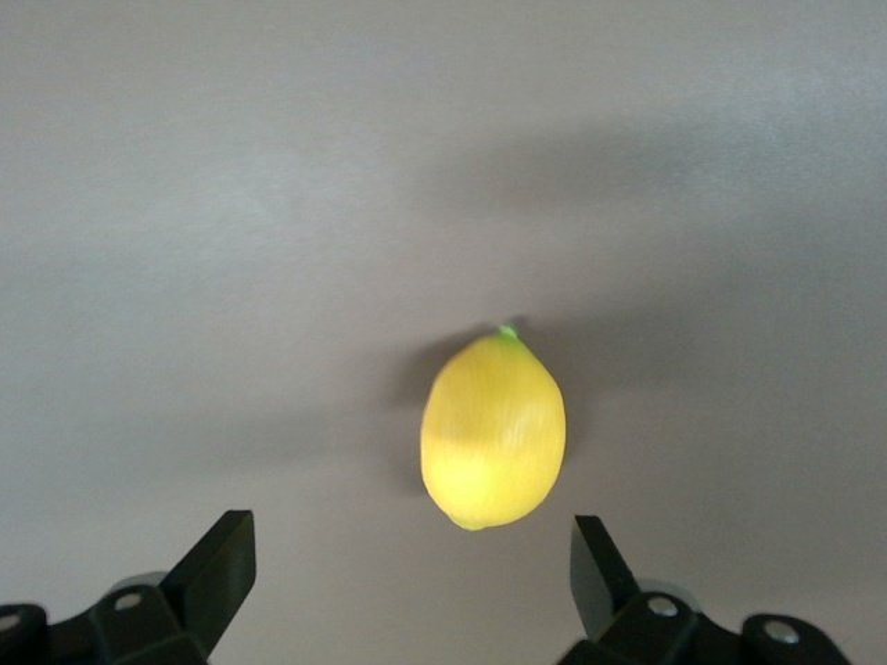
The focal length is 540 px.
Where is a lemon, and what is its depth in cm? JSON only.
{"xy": [492, 431], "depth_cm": 21.4}
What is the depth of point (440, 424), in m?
0.215
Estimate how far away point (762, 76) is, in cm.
23.6
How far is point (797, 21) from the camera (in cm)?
23.0
